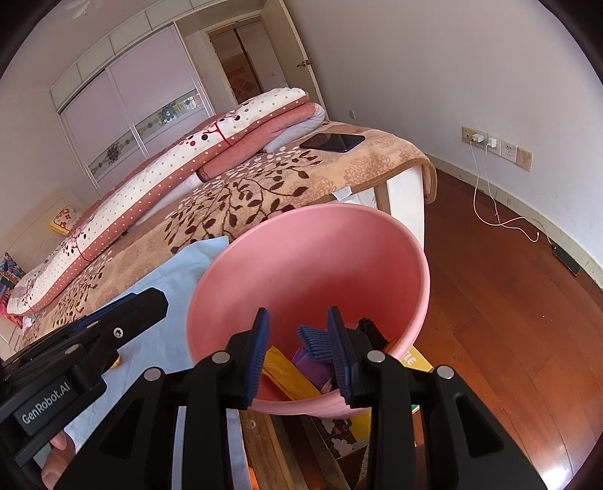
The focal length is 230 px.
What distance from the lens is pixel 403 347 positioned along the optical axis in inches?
4.64

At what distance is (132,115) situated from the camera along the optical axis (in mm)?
1687

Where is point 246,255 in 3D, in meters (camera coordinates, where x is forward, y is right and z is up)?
(0.276, -0.064, 0.001)

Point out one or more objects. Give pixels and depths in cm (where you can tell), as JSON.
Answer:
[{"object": "yellow plastic wrapper", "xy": [286, 371], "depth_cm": 24.2}, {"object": "white charging cable", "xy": [490, 196]}]

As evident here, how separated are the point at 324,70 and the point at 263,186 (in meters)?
2.162

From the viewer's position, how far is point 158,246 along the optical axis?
1.373 ft

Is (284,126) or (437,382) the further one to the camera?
(284,126)

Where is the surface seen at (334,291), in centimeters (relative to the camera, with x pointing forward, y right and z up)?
(30.7, 4.7, -4.8)

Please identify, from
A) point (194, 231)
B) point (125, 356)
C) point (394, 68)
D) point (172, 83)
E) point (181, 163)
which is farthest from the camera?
point (172, 83)

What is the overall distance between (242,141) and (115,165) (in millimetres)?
2561

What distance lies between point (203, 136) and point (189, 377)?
0.577m

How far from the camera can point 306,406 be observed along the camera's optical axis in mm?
113

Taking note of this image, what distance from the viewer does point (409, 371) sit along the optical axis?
0.239 feet

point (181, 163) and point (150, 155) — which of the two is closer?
point (181, 163)

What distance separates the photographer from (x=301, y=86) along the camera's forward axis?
89.64 inches

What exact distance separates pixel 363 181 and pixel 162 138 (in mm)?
2537

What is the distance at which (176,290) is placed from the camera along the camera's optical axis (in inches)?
11.69

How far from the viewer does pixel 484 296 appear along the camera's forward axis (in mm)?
569
